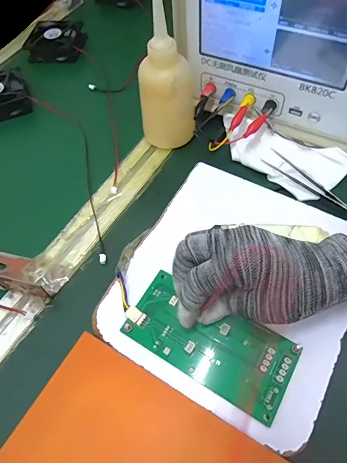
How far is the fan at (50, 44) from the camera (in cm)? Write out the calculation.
Endpoints: (24, 42), (86, 41)
Real size ≈ 9.9 cm
Size in the image = √((86 - 24)² + (42 - 41)²) = 62 px
Focal length ≈ 340 px
Distance = focal length · real size / size in the image = 340 · 9.9 / 62 = 54.3 cm
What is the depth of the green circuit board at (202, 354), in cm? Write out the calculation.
Endpoints: (142, 296), (286, 390)
Real size ≈ 14.0 cm
Size in the image = √((286 - 142)² + (390 - 296)²) = 172 px
Distance = focal length · real size / size in the image = 340 · 14.0 / 172 = 27.7 cm
